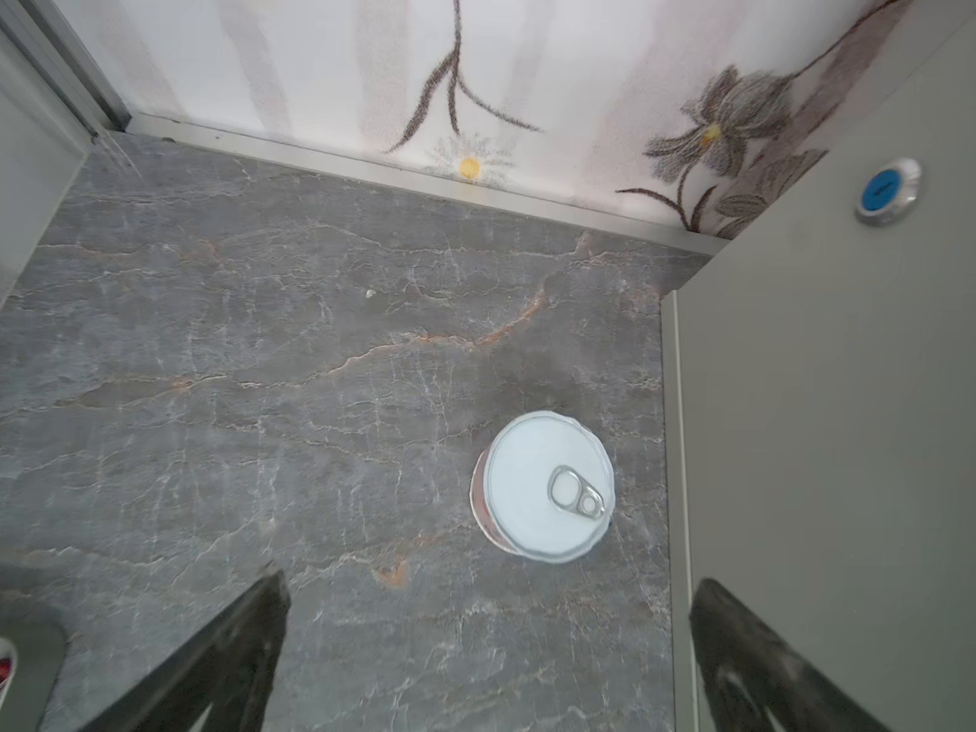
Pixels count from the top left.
With 6 cm more along my pointing direction, would I still be short of the shiny metal pull-tab at (588, 507)?

yes

With 20 cm more along my pointing direction, would I still be short of the wall covering at (653, 110)?

yes

With 5 cm more along my pointing direction, would I still be short of the smooth white lid at (543, 440)?

yes

Which way is the wall covering at (653, 110), left or right of the gripper jaws?

right

